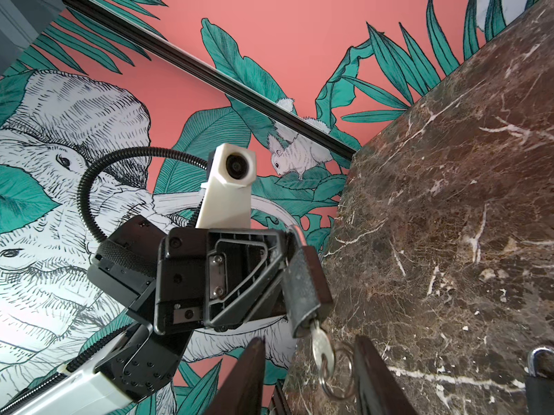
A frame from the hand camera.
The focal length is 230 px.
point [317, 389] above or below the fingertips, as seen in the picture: Below.
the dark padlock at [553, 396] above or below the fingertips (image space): Below.
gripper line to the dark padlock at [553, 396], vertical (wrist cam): Down: 9.7 centimetres.
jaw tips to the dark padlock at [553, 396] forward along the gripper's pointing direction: 3.1 centimetres.
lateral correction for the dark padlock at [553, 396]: Right.
